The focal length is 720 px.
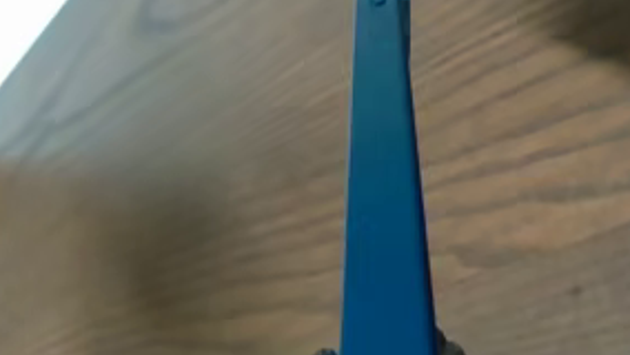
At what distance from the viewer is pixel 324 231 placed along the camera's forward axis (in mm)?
351

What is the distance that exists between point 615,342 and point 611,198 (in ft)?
0.156

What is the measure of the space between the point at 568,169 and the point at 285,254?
16.8 centimetres

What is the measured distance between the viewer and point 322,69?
14.30 inches

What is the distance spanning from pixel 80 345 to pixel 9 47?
1.072 feet

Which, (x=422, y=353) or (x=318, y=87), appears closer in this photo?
(x=422, y=353)

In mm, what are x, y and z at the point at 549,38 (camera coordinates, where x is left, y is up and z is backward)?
(-88, 52, -261)

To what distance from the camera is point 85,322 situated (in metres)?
0.556

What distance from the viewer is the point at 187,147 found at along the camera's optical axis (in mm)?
462

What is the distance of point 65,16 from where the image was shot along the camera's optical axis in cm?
64.9

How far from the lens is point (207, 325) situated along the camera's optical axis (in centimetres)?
42.4

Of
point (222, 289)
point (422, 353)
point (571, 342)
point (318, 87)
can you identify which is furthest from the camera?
point (222, 289)

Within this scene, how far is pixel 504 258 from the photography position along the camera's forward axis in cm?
26.9

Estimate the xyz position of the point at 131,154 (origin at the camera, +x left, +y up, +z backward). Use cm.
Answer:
(12.8, 1.7, -52.1)

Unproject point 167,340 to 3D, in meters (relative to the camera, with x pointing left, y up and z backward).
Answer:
(0.090, -0.101, -0.459)

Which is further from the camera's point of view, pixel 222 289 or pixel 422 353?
pixel 222 289

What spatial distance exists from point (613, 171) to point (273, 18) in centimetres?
22.3

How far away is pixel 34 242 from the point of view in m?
0.655

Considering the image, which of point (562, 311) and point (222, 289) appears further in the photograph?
point (222, 289)

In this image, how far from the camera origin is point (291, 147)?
377 millimetres

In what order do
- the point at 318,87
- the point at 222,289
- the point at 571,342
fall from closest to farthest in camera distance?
the point at 571,342 → the point at 318,87 → the point at 222,289

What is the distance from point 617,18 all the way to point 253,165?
0.720 feet

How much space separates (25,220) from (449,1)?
0.505 m
